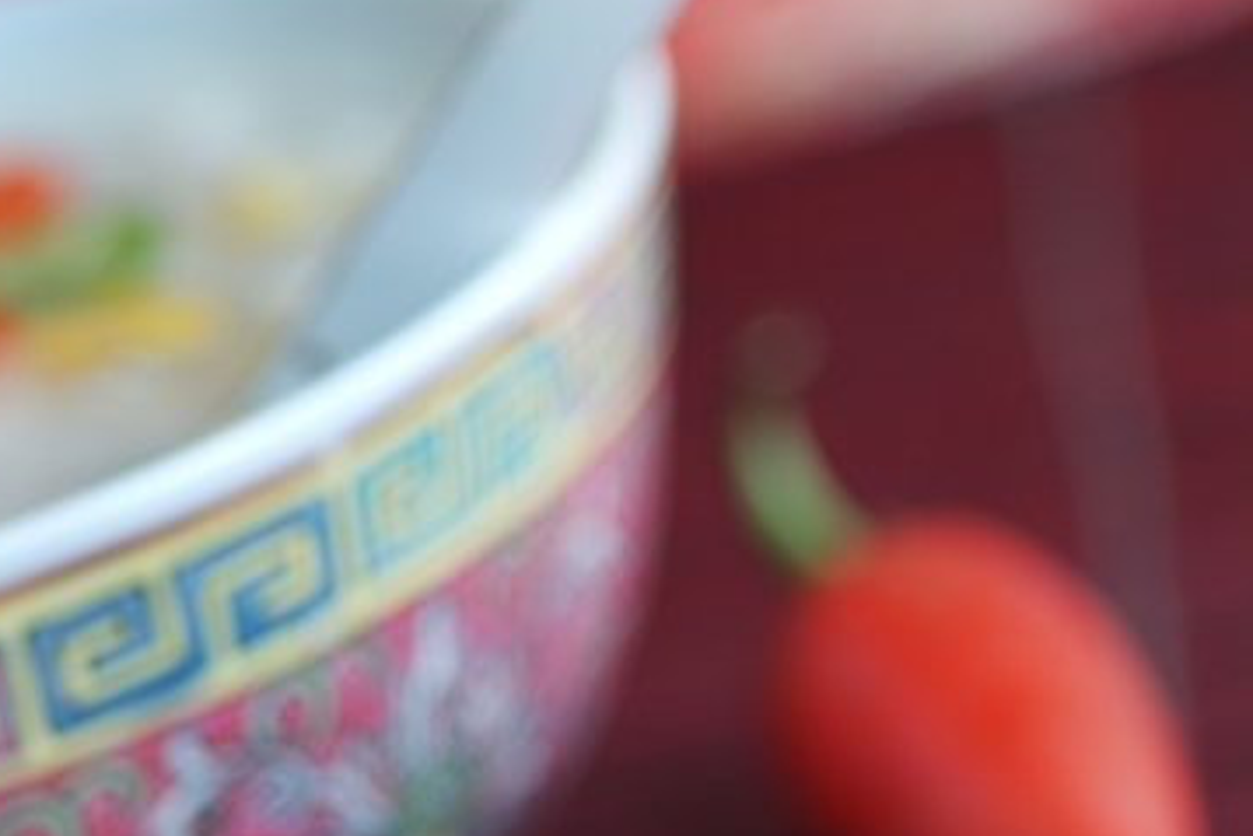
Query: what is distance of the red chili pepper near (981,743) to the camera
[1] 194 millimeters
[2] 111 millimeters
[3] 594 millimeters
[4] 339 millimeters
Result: [4] 339 millimeters
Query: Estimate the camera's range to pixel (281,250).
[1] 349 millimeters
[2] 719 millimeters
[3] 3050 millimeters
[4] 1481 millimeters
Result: [1] 349 millimeters
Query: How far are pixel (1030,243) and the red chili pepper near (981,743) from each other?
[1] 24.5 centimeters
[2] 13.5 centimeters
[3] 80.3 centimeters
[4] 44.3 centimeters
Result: [2] 13.5 centimeters
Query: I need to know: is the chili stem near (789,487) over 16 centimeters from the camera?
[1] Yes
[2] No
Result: [1] Yes
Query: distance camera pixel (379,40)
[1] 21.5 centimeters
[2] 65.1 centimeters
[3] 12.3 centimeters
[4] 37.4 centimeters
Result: [4] 37.4 centimeters
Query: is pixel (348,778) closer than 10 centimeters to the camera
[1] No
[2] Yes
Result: [1] No
